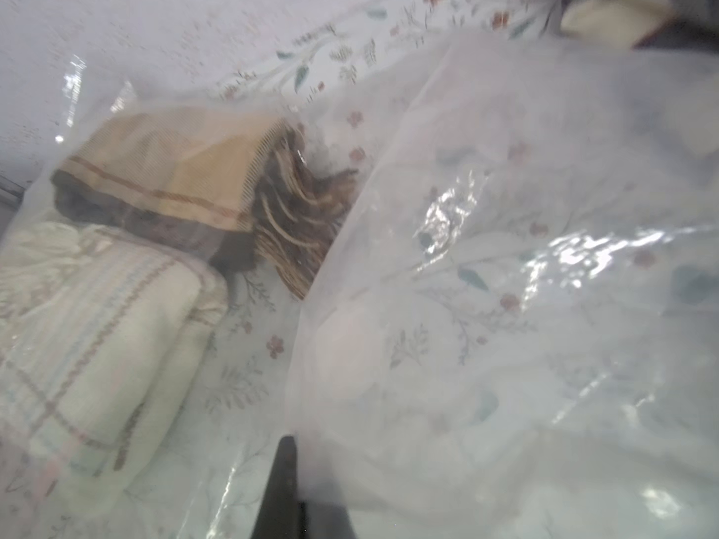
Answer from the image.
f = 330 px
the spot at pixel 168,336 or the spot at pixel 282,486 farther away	the spot at pixel 168,336
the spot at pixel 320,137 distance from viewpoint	31.3 cm
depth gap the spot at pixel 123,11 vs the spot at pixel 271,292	4.7 cm
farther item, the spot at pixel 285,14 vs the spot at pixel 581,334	the spot at pixel 285,14
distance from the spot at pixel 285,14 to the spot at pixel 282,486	44.6 cm
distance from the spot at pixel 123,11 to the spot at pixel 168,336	34.2 cm
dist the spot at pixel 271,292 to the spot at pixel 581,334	21.5 cm
